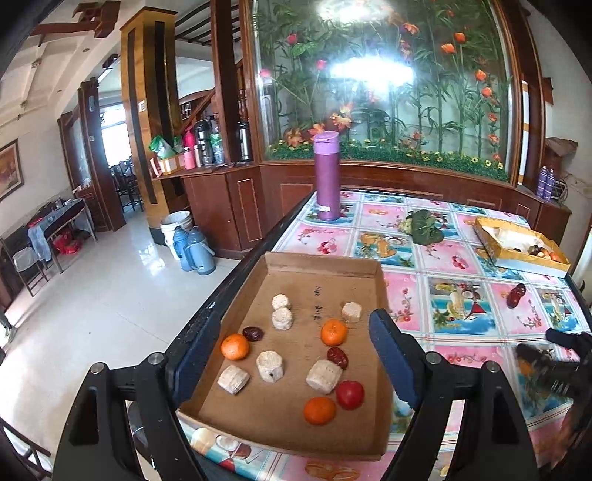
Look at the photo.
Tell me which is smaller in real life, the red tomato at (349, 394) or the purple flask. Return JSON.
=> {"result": "red tomato"}
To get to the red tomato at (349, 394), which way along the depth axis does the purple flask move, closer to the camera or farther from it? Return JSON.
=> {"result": "closer"}
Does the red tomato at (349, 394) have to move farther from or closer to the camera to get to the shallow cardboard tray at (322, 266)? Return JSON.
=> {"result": "farther"}
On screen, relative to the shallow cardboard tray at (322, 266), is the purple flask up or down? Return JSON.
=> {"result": "up"}
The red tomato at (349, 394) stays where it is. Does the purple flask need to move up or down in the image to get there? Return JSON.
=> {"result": "down"}
